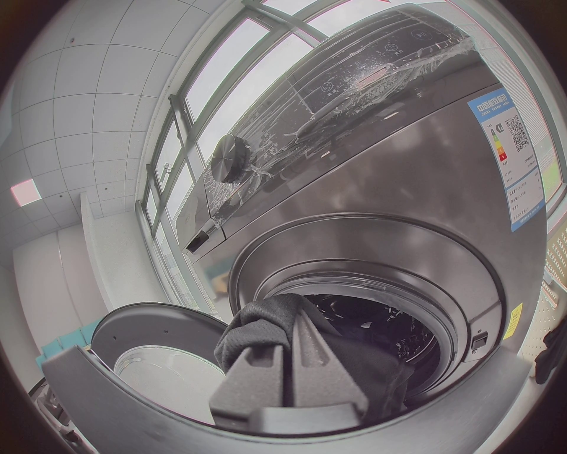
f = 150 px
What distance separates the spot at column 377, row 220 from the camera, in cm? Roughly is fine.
12
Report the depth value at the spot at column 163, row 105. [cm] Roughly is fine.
141
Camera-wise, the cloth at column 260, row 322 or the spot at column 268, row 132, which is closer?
cloth at column 260, row 322
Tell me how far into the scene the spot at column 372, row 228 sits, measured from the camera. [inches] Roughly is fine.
5
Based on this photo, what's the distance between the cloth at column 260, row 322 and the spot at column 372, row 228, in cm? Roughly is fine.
12
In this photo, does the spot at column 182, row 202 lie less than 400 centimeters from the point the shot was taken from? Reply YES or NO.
YES
